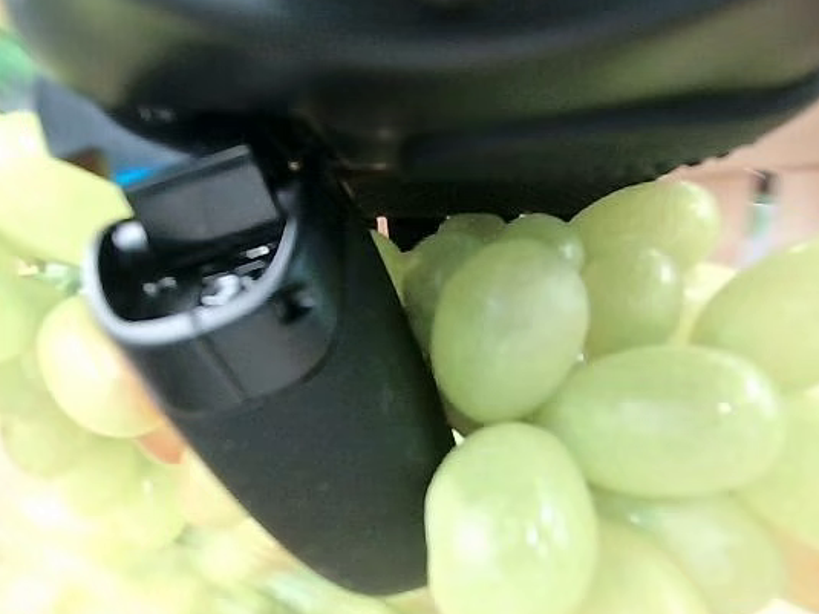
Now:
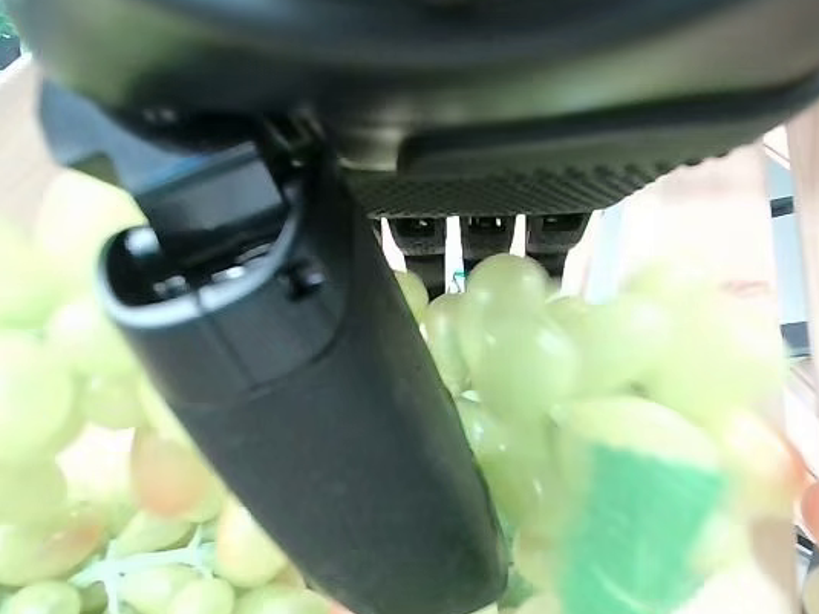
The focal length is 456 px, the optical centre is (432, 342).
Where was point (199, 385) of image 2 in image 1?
on the gripper
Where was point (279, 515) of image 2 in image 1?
on the gripper
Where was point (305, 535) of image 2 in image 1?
on the gripper
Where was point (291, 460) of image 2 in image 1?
on the gripper
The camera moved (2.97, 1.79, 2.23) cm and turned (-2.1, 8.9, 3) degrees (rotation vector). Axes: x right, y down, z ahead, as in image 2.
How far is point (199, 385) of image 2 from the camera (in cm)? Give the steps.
Match in image 1: it moves with the camera, so can't triangulate
Estimated depth ≈ 5.5 cm
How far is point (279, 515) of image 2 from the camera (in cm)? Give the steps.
Match in image 1: it moves with the camera, so can't triangulate
Estimated depth ≈ 6.7 cm
